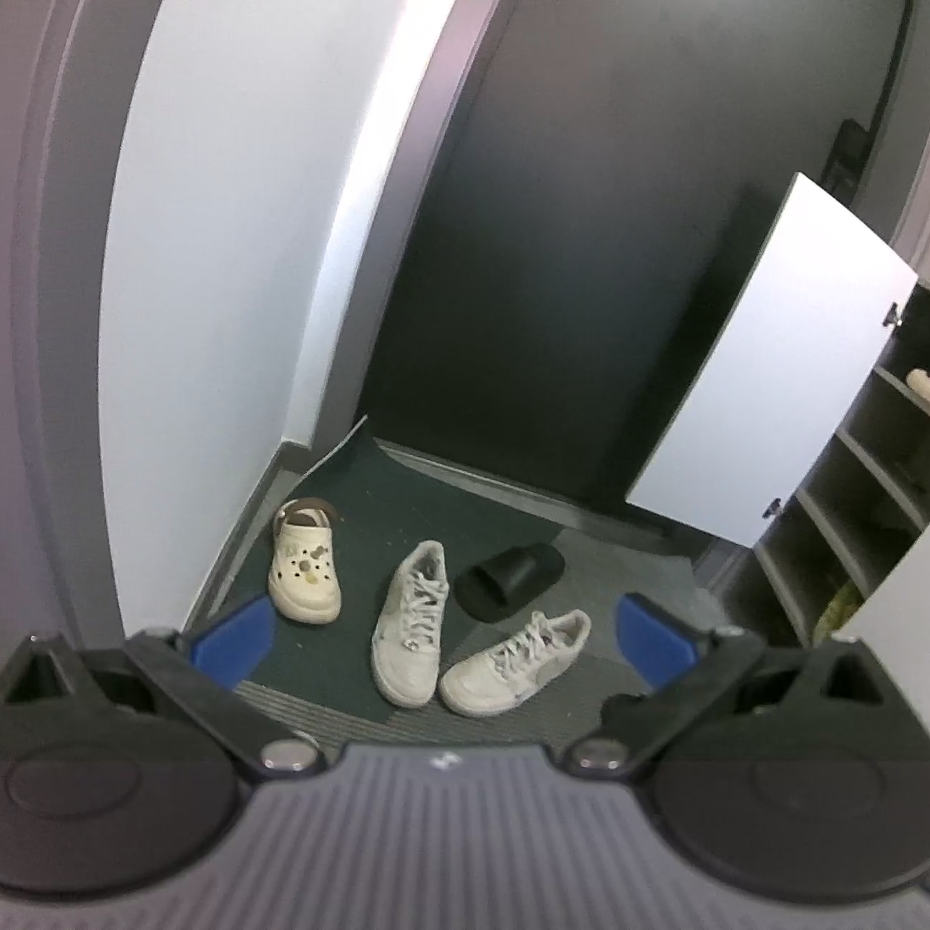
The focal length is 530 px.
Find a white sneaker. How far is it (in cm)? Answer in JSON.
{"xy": [502, 676], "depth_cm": 74.9}
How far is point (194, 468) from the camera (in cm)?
52.9
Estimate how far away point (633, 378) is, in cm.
113.3
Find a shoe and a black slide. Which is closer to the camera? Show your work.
Shoe: pixel (303, 576), depth ≈ 76.2 cm
Black slide: pixel (498, 586), depth ≈ 93.2 cm
Comparison: 76.2 < 93.2
Closer: shoe
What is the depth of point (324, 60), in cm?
40.9
